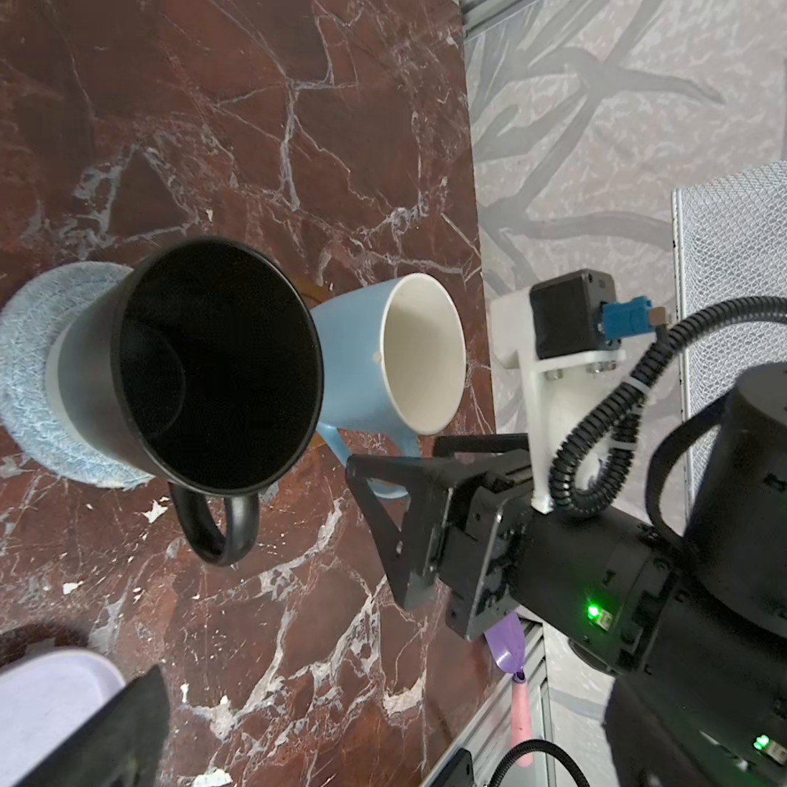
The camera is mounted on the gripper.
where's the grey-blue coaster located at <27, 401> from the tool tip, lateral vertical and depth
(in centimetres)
Go 15.9 cm to the left, 0.0 cm up and 13.5 cm forward.
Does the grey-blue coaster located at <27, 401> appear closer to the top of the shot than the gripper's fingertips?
Yes.
